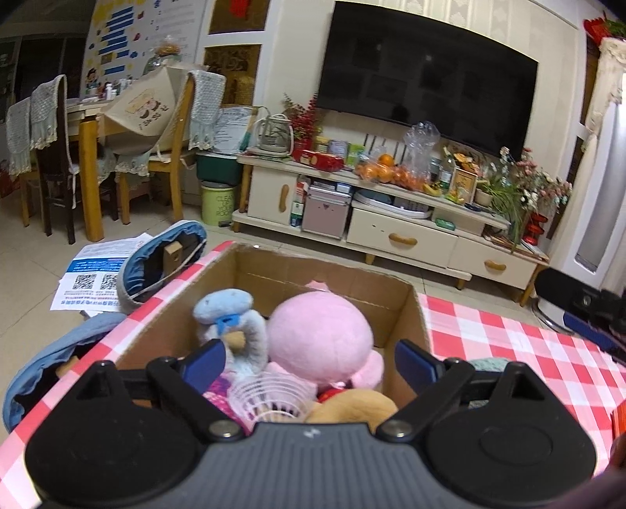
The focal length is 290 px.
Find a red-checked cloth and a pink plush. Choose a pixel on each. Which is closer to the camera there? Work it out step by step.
Red-checked cloth: pixel (455, 324), depth ≈ 39.2 cm
Pink plush: pixel (320, 338), depth ≈ 22.8 cm
Compare the depths: 22.8 < 39.2
Closer to the camera: pink plush
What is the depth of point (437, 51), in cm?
97.1
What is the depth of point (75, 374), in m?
0.204
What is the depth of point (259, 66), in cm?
122.6
